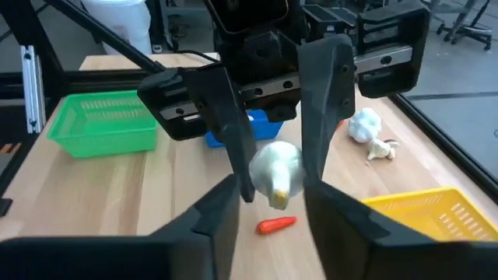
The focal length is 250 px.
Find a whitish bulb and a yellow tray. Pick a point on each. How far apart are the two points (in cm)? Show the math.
Whitish bulb: at (275, 166), depth ≈ 11.5 cm
Yellow tray: at (436, 211), depth ≈ 34.8 cm
Offset in the image plane ≈ 26.3 cm
Depth offset = 34.8 - 11.5 = 23.3 cm
Straight-line distance = √(offset in the image plane² + depth offset²) = √(26.3² + 23.3²) = 35.1 cm
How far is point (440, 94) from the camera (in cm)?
223.5
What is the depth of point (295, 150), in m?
0.120
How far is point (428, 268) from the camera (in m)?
0.043
